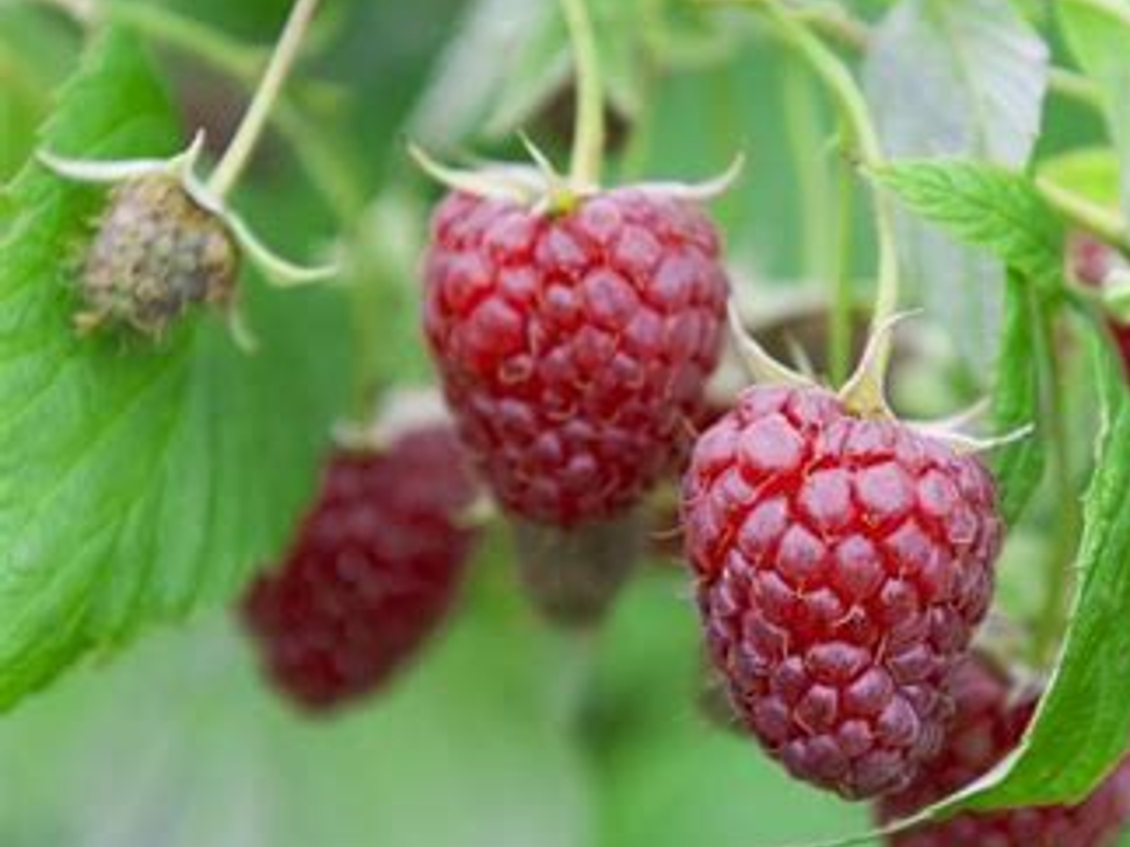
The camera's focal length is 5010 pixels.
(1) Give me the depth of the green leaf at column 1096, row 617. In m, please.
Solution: 0.307
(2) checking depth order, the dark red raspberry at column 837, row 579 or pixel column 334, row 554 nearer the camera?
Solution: dark red raspberry at column 837, row 579
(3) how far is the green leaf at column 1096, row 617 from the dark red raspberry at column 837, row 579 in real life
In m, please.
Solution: 0.016
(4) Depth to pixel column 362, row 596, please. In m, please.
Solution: 0.368
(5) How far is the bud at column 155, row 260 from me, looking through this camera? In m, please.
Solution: 0.320
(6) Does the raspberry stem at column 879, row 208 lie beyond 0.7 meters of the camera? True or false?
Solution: False.
